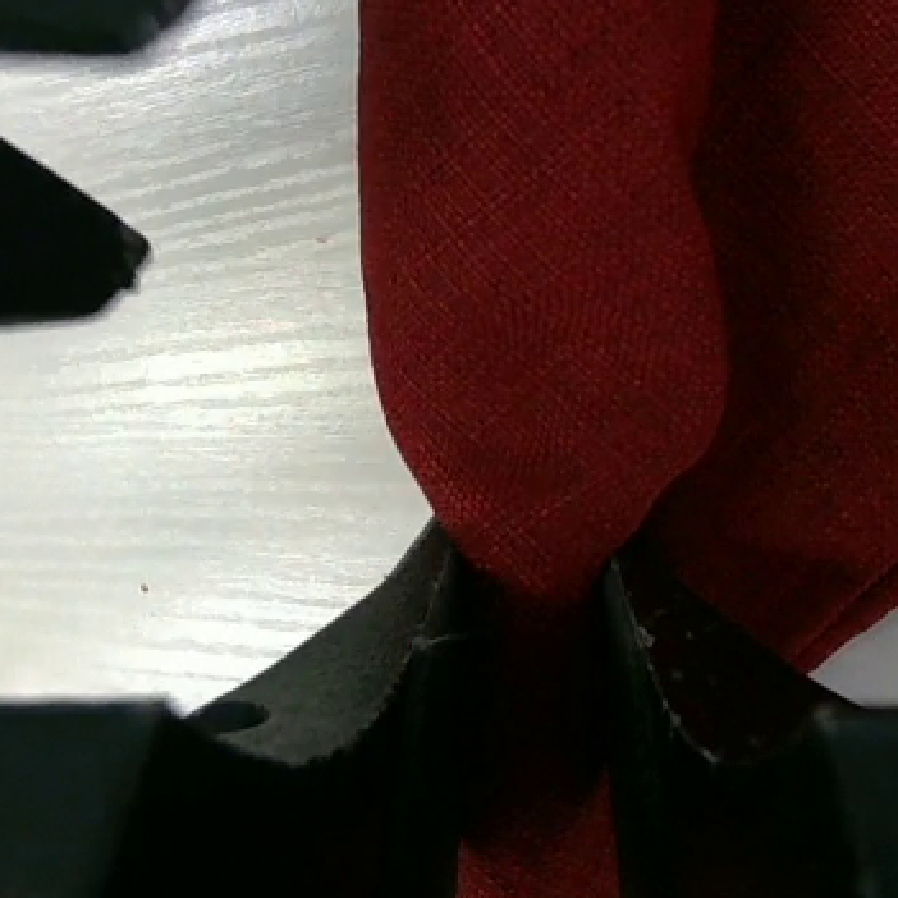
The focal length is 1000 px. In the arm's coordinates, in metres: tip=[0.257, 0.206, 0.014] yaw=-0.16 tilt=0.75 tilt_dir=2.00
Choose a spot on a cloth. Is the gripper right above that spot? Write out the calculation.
Cloth: at (842, 144)
Going straight down, the gripper lands at: (562, 513)
Gap right in the image ~ 0.039 m
Gap up in the image ~ 0.057 m
Image right, in the arm's axes = (cos(yaw), sin(yaw)) = (cos(-0.16), sin(-0.16)) = (0.987, -0.159)
Image up, in the arm's axes = (-sin(yaw), cos(yaw)) = (0.159, 0.987)
Move = gap right * image right + gap up * image up = 0.039 * (0.987, -0.159) + 0.057 * (0.159, 0.987) = (0.048, 0.050) m
Target = tip + move = (0.257, 0.206) + (0.048, 0.050) = (0.305, 0.256) m
Distance to move = sqrt(0.048**2 + 0.050**2) = 0.069 m
Lined up (within 0.02 m)? 0.069 >= 0.02, so no
